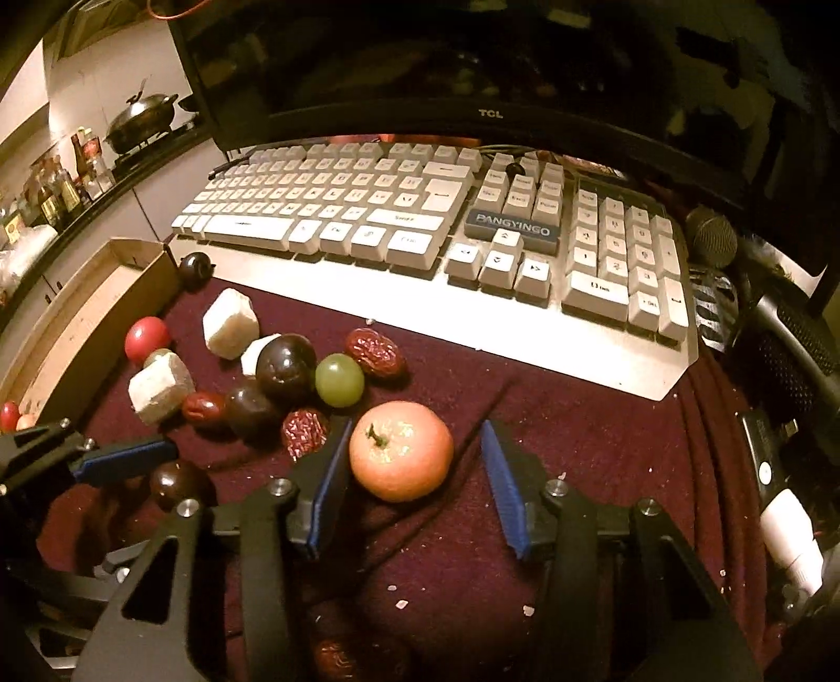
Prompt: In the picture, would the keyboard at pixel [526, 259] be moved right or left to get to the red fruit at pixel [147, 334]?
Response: Left

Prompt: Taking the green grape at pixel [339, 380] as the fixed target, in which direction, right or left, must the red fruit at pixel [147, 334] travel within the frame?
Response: Right

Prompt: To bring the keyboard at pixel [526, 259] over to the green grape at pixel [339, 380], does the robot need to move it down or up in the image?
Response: Down

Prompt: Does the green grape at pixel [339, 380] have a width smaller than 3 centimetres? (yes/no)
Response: Yes

